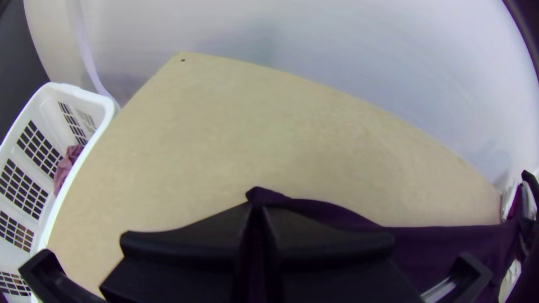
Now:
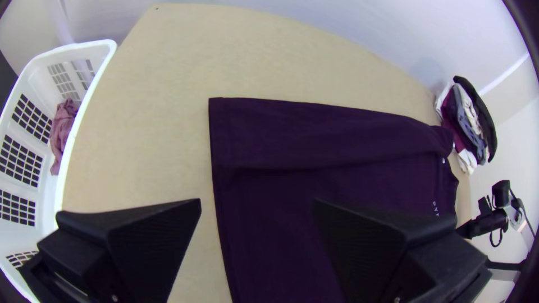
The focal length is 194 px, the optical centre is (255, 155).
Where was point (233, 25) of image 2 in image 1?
[296, 116]
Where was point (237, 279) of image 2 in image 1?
out of view
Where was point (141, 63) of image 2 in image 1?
[128, 170]
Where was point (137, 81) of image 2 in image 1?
[116, 208]
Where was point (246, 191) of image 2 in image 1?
out of view
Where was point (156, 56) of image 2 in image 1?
[152, 164]
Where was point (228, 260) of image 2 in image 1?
out of view
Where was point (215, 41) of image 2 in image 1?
[261, 151]
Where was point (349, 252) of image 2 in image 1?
on the gripper
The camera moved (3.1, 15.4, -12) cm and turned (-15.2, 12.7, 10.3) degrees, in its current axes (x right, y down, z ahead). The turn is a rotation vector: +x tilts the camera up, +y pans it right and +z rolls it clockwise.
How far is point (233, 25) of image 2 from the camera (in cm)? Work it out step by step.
Match in image 1: (296, 116)
Lens distortion: too large to triangulate
Estimated depth: about 32.3 cm
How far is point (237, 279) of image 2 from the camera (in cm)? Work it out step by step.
Match in image 1: out of view, so can't triangulate
Estimated depth: about 19.1 cm
